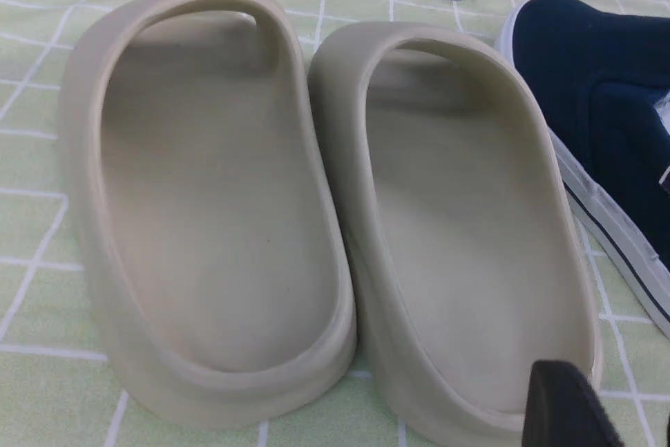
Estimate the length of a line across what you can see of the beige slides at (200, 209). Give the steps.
Actual size ~ 9.0 cm
Endpoints: (78, 236), (327, 182)
Size in pixels = sqrt((327 - 78)**2 + (236 - 182)**2) = 255 px
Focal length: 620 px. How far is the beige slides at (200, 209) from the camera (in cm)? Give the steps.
Depth = focal length * actual size / size in pixels = 620 * 9.0 / 255 = 21.9 cm
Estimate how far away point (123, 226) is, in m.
0.229
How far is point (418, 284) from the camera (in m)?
0.240
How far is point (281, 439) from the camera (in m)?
0.208
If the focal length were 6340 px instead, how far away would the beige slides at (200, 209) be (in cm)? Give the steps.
Depth = focal length * actual size / size in pixels = 6340 * 9.0 / 255 = 223.8 cm
